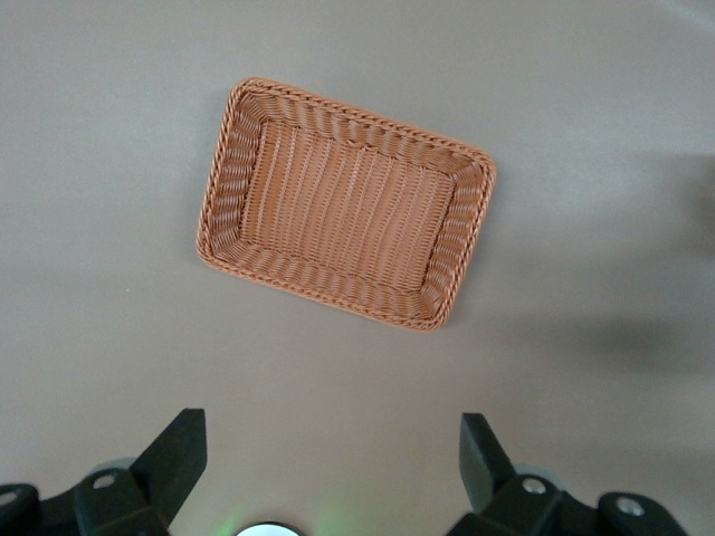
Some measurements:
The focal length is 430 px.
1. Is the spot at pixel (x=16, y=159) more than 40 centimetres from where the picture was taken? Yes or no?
Yes
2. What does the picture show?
An empty brown wicker basket sits on a plain grey surface, with two black gripper fingers at the bottom edge.
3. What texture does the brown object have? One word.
Woven
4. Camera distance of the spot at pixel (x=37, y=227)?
The spot at pixel (x=37, y=227) is at a depth of 62.4 centimetres.
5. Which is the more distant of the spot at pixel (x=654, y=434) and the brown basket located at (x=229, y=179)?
Comparing how far the spot at pixel (x=654, y=434) and the brown basket located at (x=229, y=179) are from the camera, the farther is the spot at pixel (x=654, y=434).
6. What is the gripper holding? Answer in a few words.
Nothing, it's empty
